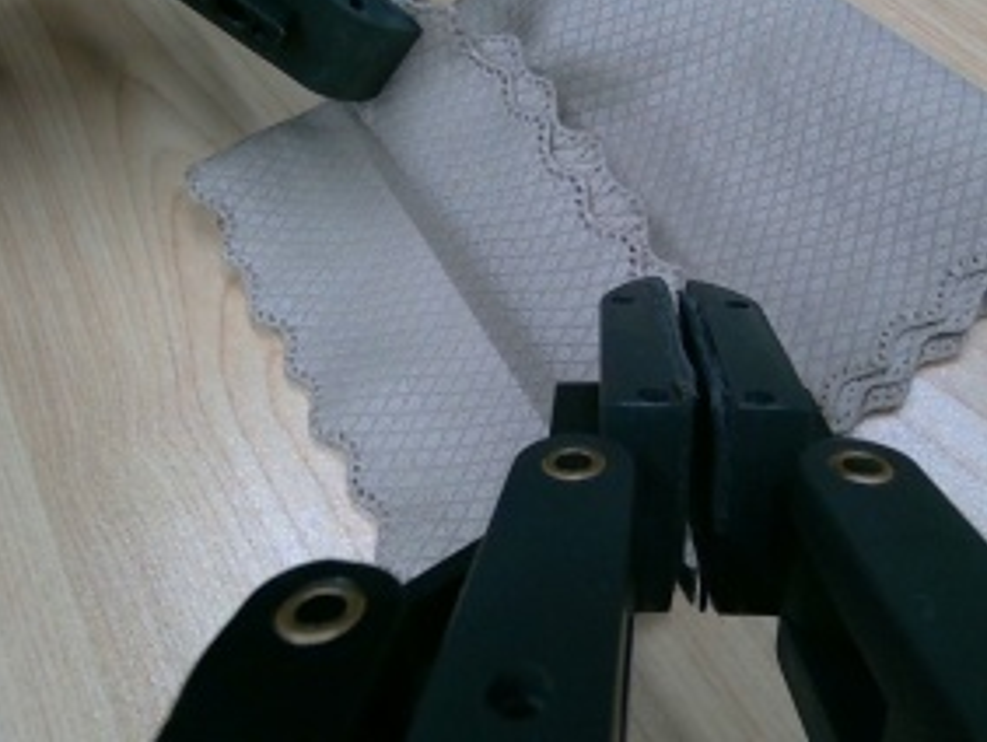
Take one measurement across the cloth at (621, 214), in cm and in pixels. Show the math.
Physical span ≈ 13.0 cm
Endpoints: (298, 376), (931, 60)
Apparent span = √((931 − 298)² + (376 − 60)²) = 707 px
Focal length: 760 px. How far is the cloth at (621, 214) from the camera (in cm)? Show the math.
Distance = focal length × physical span / apparent span = 760 × 13.0 / 707 = 14.0 cm
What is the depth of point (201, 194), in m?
0.159
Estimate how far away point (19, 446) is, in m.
0.139
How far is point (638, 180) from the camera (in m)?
0.142
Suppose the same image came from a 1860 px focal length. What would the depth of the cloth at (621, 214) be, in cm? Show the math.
Distance = focal length × physical span / apparent span = 1860 × 13.0 / 707 = 34.2 cm
